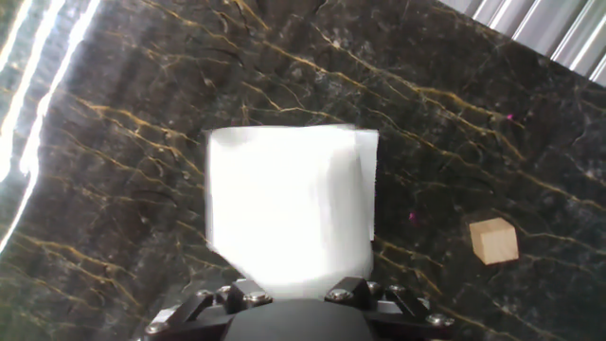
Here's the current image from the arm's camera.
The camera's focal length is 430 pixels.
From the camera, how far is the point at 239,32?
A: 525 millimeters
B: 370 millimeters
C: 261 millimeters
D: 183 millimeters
B: 370 millimeters
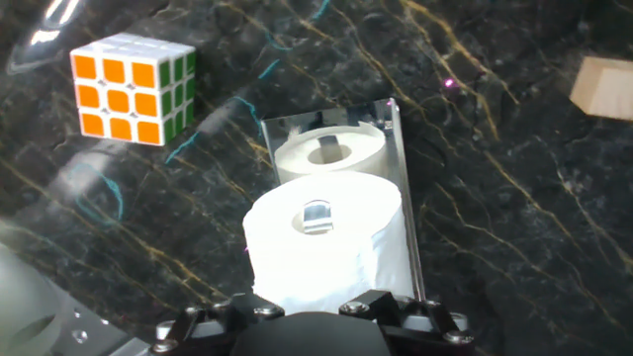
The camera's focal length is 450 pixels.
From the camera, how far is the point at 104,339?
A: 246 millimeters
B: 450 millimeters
B: 450 millimeters
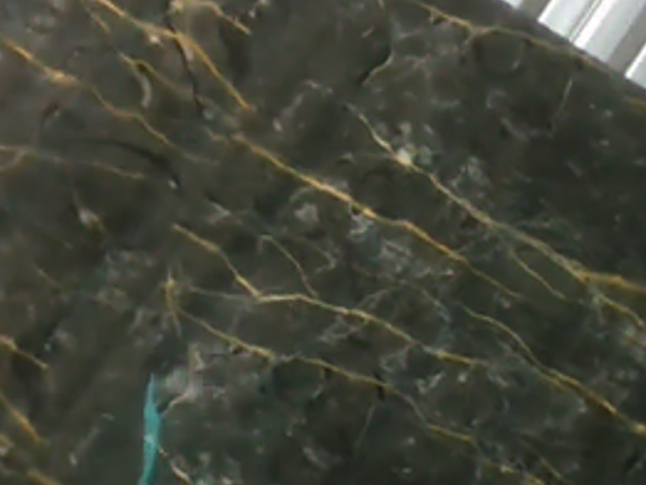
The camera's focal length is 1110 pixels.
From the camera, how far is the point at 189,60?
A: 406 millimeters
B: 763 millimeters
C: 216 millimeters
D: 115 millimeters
A: 406 millimeters
